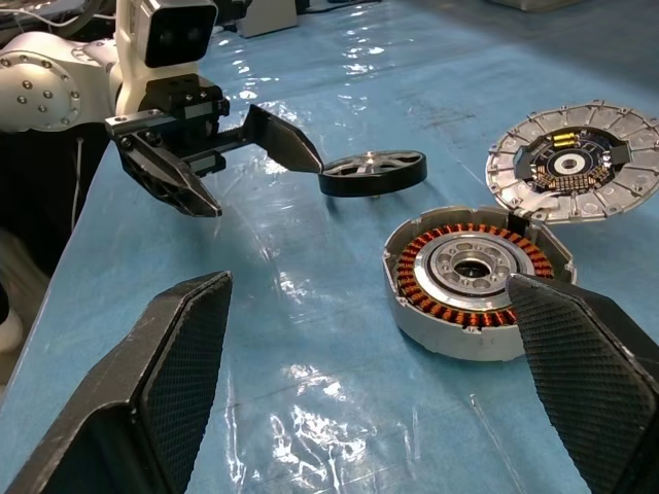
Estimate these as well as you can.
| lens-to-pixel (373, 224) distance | 288 mm |
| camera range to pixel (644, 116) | 213 mm |
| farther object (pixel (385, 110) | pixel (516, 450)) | Pixel (385, 110) |
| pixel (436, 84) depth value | 477 mm |
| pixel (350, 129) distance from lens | 422 mm |
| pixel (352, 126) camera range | 428 mm |
